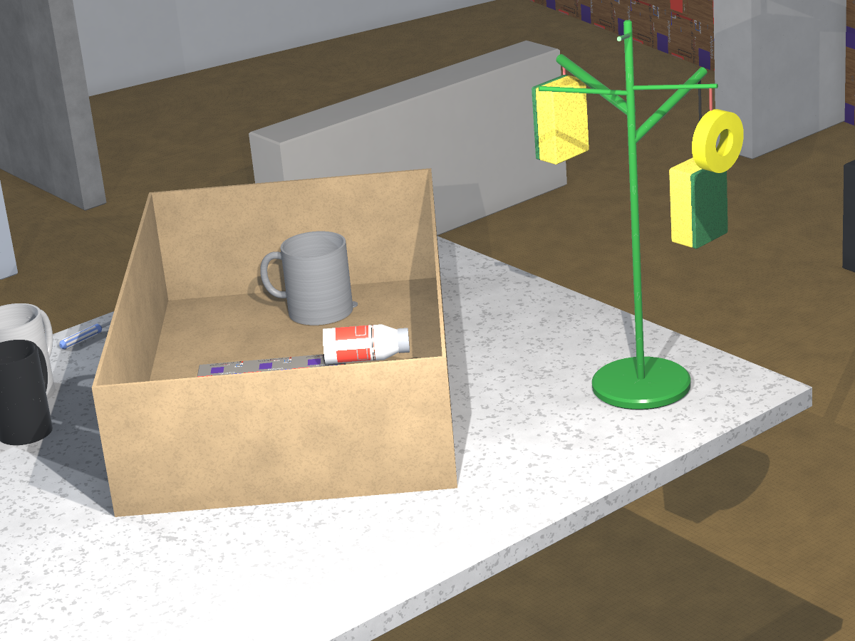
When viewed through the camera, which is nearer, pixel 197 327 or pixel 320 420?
pixel 320 420

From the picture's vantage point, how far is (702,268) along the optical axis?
4217mm

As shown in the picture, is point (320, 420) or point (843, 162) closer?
point (320, 420)

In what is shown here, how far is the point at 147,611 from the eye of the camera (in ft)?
6.576

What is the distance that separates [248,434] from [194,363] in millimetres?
406

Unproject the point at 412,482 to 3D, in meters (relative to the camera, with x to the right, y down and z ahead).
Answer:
(-0.018, 0.188, 2.178)

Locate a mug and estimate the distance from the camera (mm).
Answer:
[313, 277], 2572 mm

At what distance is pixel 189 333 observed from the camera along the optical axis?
2.617m

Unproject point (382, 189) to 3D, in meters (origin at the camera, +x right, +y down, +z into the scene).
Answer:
(-0.064, -0.185, 2.660)

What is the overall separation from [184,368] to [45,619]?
579 millimetres

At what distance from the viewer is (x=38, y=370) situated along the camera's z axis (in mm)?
2353

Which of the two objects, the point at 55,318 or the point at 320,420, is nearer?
the point at 320,420

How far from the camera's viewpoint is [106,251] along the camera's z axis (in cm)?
459.4

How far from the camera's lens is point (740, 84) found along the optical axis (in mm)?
4737

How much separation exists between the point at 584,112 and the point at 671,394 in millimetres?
365

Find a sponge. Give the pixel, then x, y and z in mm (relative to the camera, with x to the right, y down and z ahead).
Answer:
(697,204), at (329, -141, 2289)

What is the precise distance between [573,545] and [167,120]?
2.628 m

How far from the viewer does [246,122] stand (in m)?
5.378

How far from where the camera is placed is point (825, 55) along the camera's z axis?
15.932ft
